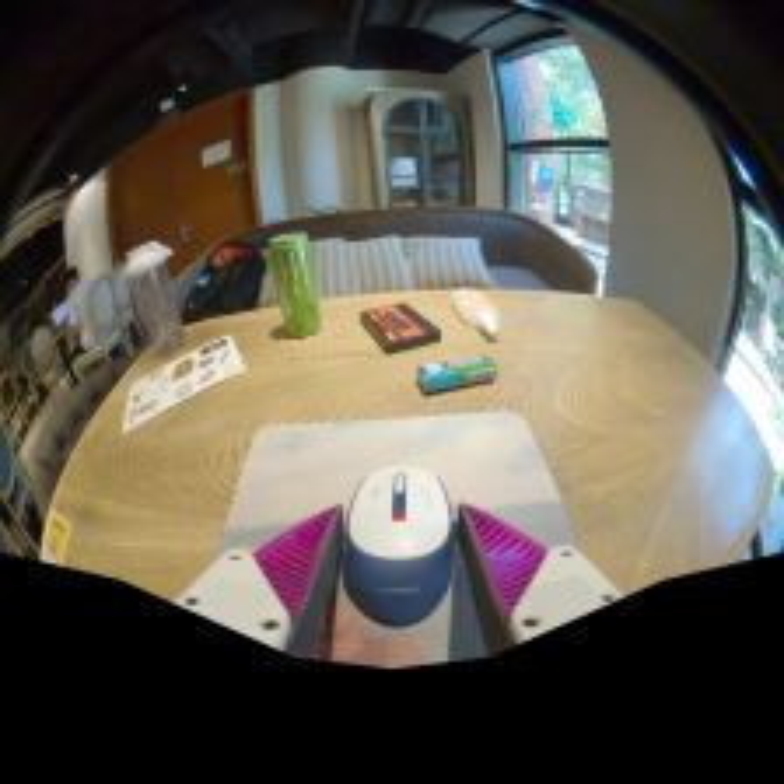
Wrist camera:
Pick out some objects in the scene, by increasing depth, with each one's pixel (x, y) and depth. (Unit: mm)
1. mouse pad: [495, 463]; 239 mm
2. clear plastic cup: [145, 271]; 354 mm
3. green can: [292, 267]; 380 mm
4. white sticker sheet: [215, 362]; 412 mm
5. black and red box: [393, 327]; 417 mm
6. white plastic bottle: [470, 306]; 452 mm
7. striped cushion: [341, 267]; 1144 mm
8. striped cushion: [435, 264]; 1171 mm
9. black backpack: [232, 278]; 1185 mm
10. brown sofa: [505, 239]; 1295 mm

